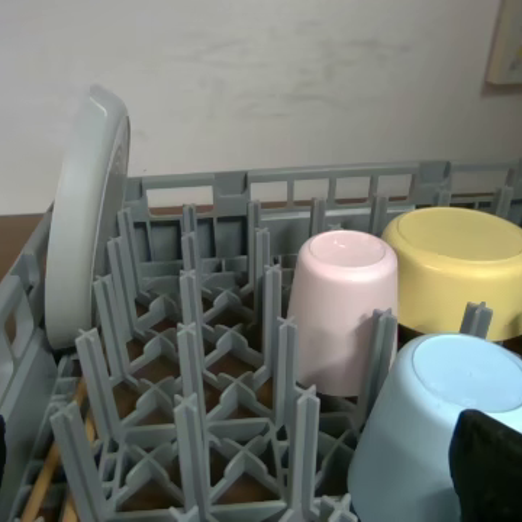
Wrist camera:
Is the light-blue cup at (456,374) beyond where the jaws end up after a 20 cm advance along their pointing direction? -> no
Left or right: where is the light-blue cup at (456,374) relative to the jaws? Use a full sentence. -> To bring the tool in line with the light-blue cup at (456,374), nudge it right.
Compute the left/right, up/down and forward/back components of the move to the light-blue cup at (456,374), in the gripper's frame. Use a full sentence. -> The hand-frame displacement from the fingertips to the light-blue cup at (456,374) is 9.2 cm right, 4.9 cm down and 8.1 cm forward.
